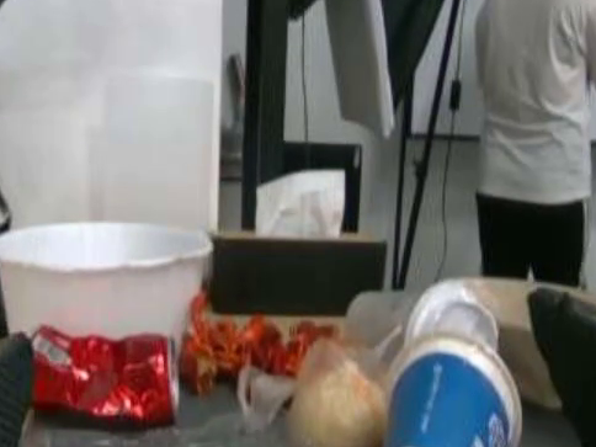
Query: Report the depth value at pixel 413,15. Answer in centimetres.
Result: About 143 cm
Query: Report the depth value at pixel 127,129. Answer in centimetres.
Result: About 79 cm
Query: Report the depth value at pixel 421,5. Answer in centimetres.
Result: About 144 cm
Query: Report the depth value at pixel 499,175. Answer in centimetres.
Result: About 229 cm
Query: Report the depth value at pixel 389,5. Answer in centimetres.
Result: About 140 cm
